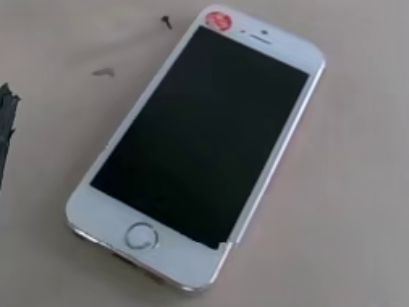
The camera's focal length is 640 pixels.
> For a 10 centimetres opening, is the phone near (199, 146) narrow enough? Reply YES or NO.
YES
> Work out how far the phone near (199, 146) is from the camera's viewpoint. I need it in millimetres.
226
